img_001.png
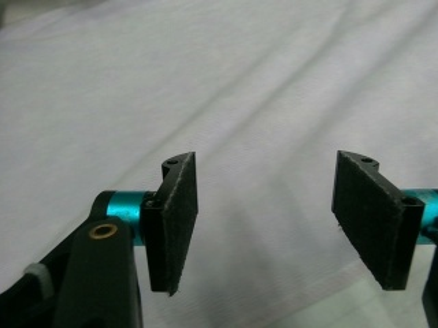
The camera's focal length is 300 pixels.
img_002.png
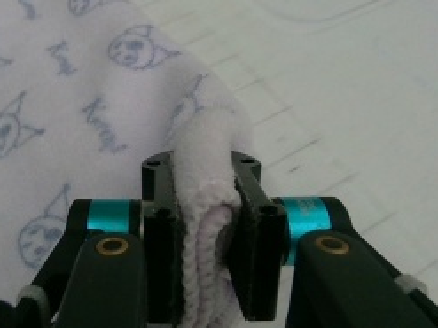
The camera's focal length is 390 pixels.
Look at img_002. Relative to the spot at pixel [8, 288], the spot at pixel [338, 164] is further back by 0.060m.
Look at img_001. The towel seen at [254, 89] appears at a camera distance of 0.192m.
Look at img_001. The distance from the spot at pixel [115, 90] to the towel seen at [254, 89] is 0.099m.
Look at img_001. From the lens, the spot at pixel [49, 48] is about 0.269m away.
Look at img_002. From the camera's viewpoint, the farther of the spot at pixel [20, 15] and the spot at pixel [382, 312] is the spot at pixel [20, 15].
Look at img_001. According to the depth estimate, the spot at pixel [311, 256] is 0.123m from the camera.
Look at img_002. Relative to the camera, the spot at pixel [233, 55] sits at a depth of 0.185m.
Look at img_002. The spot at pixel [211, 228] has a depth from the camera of 0.088m.
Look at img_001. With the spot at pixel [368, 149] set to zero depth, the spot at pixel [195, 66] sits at 0.069m.
